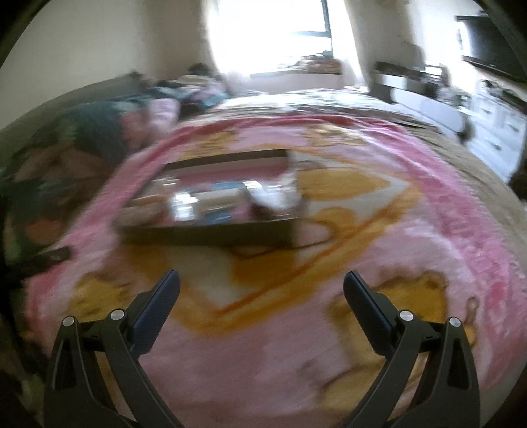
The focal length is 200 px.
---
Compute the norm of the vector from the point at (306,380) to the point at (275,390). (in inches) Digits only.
1

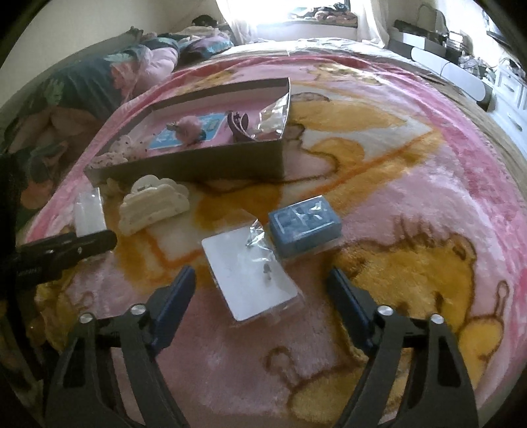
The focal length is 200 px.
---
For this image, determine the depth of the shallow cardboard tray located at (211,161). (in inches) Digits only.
7

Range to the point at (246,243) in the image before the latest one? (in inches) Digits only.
9

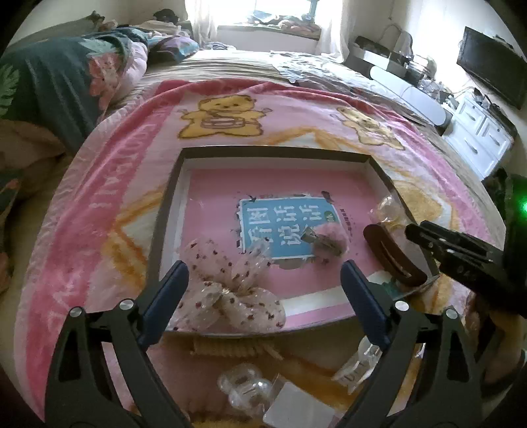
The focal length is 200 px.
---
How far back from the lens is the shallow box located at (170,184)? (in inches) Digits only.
8

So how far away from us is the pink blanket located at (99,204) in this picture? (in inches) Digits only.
9

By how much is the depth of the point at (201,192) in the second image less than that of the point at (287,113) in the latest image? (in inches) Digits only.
10

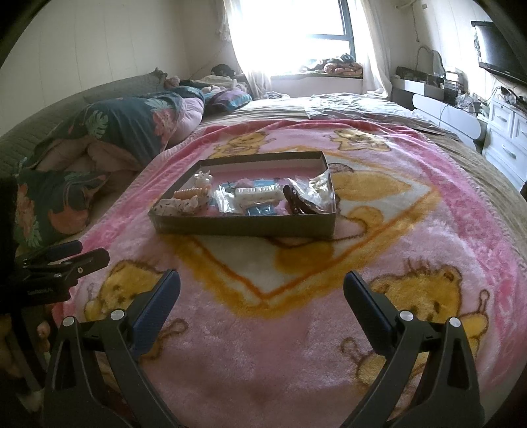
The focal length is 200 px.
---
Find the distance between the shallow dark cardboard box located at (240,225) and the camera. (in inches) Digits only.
11

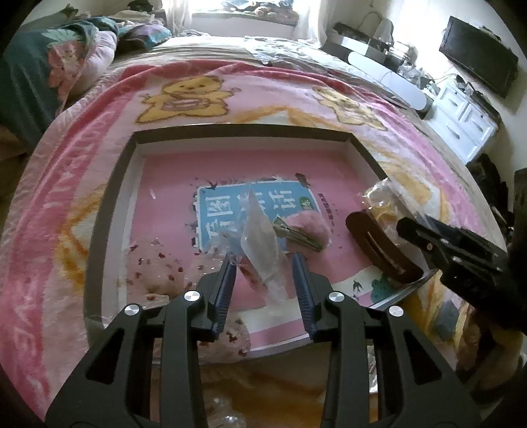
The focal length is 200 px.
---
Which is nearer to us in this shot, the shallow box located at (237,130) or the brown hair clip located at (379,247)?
brown hair clip

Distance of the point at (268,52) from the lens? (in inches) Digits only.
26

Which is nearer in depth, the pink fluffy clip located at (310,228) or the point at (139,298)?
point at (139,298)

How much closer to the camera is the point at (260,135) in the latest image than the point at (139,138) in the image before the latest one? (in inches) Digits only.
11

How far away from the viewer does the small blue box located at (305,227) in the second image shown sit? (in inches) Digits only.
5

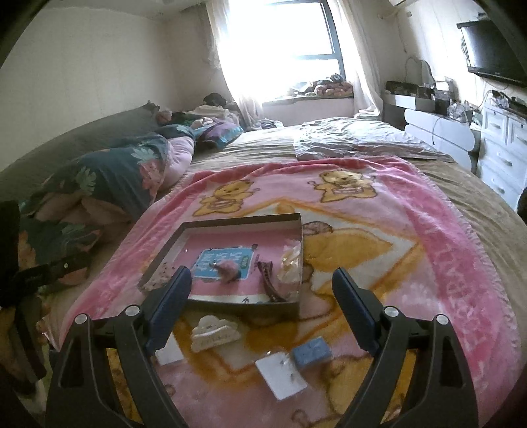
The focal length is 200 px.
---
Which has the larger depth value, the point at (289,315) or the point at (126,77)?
point at (126,77)

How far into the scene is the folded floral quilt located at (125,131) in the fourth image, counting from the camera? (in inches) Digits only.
19

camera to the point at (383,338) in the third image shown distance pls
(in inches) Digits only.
2

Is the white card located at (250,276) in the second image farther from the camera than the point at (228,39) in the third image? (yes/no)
no

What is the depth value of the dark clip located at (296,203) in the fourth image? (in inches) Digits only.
12

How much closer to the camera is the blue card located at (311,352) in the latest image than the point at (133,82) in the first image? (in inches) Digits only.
48

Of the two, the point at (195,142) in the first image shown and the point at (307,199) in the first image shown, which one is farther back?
point at (195,142) in the first image shown

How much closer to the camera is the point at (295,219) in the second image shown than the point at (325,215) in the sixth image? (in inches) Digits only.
13

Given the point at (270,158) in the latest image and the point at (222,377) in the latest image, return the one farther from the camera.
point at (270,158) in the latest image

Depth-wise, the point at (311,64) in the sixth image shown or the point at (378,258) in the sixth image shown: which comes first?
point at (378,258) in the sixth image shown

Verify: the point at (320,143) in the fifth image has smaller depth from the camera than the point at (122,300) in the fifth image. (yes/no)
no

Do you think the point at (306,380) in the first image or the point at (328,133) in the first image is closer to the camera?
point at (306,380) in the first image

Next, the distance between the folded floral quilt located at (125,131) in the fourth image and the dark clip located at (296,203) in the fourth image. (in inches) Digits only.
22

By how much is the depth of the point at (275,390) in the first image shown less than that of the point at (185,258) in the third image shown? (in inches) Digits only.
2

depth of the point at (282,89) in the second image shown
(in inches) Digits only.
12

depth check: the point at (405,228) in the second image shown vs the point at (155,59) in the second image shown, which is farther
point at (155,59) in the second image shown

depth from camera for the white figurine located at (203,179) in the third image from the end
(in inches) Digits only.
16

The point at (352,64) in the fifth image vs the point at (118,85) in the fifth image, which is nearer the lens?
point at (118,85) in the fifth image

